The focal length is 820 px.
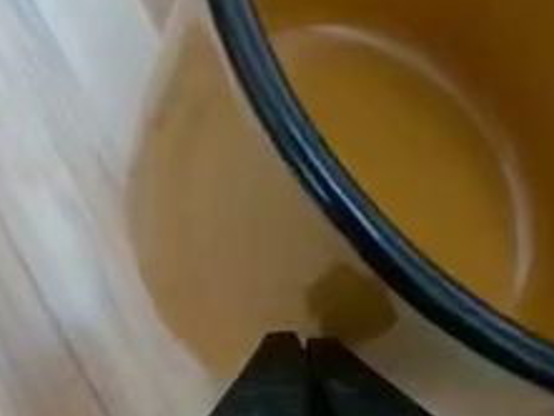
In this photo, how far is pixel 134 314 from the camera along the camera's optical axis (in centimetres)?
30.3

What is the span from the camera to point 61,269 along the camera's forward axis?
29.9cm

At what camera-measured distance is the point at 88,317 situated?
11.68 inches

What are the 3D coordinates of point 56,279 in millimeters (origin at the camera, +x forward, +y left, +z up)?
(297, 83, -27)

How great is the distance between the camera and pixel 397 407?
0.268 feet

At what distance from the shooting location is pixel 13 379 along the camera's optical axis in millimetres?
278

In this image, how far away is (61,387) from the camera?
28.3 centimetres

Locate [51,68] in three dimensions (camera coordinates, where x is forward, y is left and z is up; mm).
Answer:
(324, 91, 56)

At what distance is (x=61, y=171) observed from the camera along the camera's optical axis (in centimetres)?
31.2

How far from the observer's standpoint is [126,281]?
0.307 meters

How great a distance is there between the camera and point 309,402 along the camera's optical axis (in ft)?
0.277

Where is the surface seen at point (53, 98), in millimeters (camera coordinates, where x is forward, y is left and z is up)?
(320, 89, 43)
